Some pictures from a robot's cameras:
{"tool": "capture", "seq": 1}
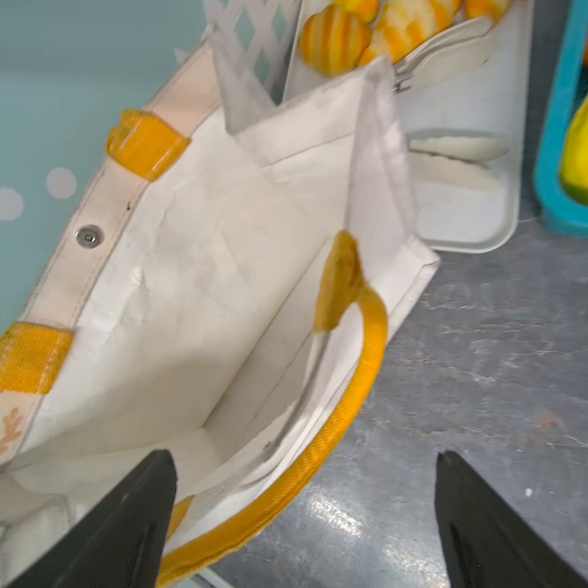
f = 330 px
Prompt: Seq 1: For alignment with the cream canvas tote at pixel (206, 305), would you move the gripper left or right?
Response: Left

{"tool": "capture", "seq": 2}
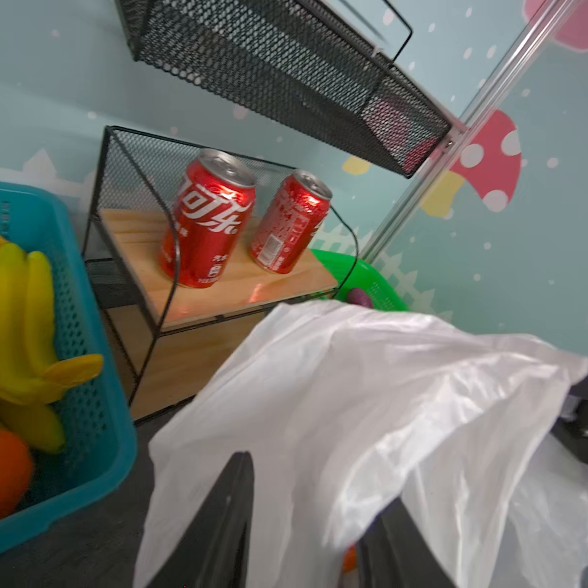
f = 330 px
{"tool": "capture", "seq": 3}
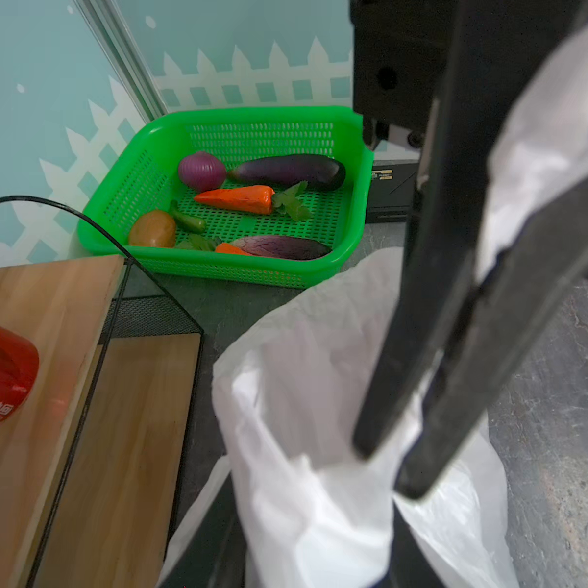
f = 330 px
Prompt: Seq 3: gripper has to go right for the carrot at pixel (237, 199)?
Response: Nope

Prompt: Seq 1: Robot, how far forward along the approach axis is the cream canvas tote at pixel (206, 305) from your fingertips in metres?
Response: 0.195 meters

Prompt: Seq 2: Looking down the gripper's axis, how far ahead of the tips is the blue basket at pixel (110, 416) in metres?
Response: 0.138 meters

